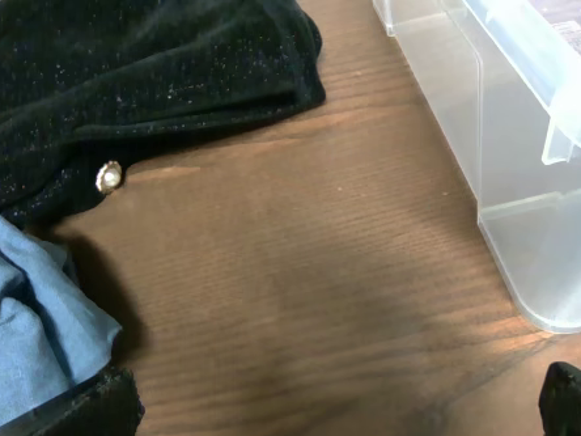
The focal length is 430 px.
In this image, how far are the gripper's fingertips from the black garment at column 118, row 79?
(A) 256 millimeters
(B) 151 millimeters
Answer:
A
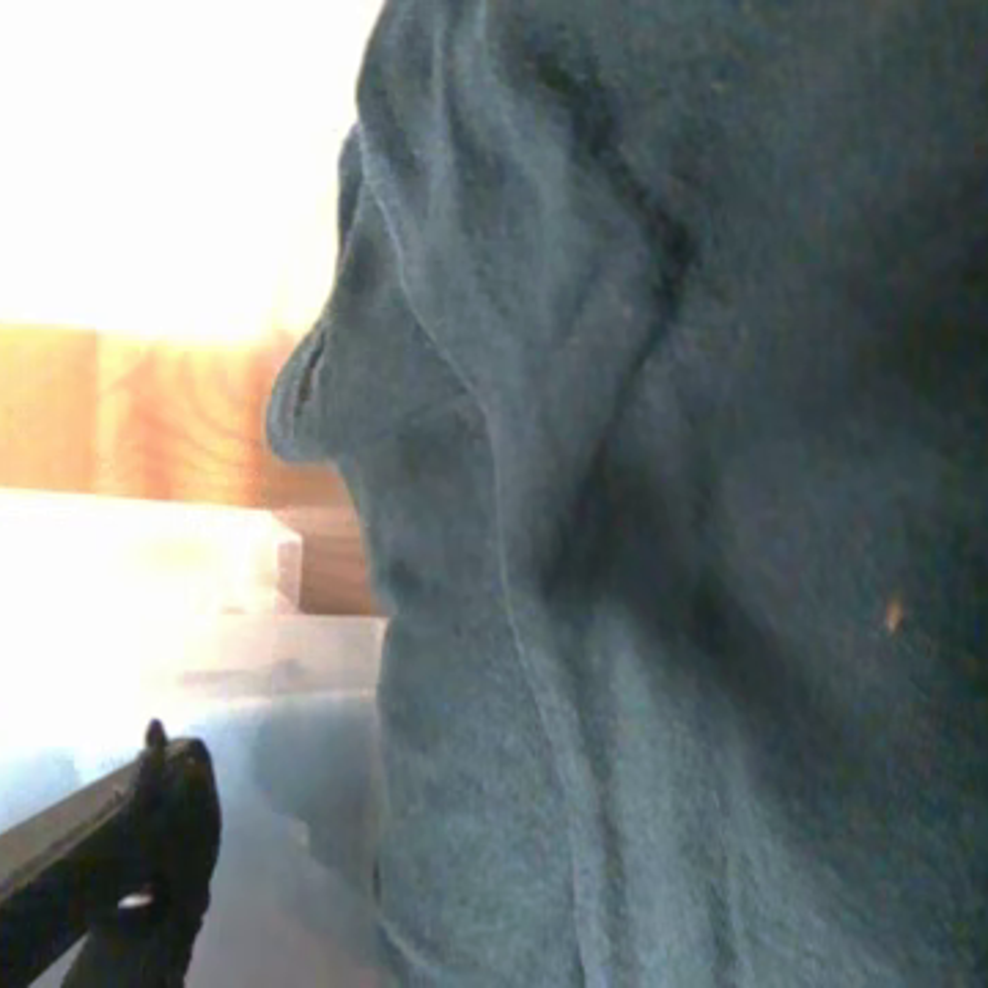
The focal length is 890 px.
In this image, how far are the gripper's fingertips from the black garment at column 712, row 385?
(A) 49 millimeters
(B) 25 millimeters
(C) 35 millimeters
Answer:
A
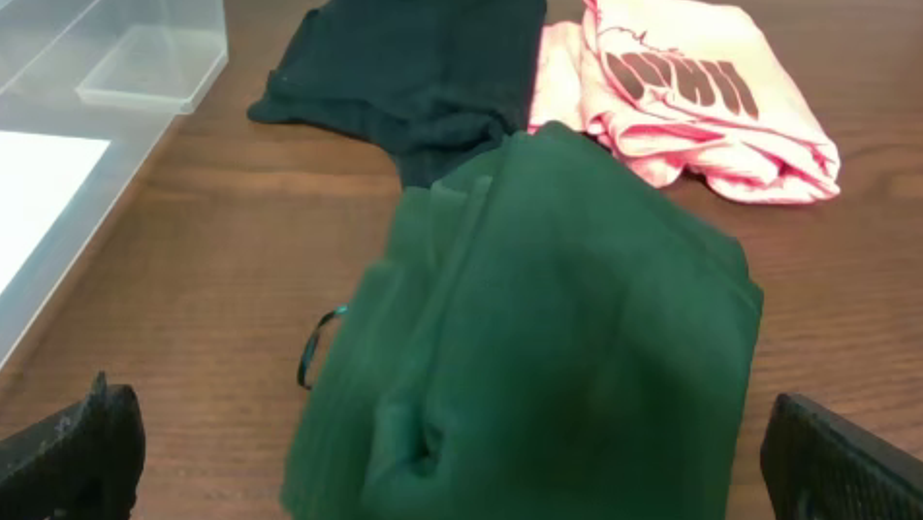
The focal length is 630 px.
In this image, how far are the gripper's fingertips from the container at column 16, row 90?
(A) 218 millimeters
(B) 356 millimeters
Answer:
A
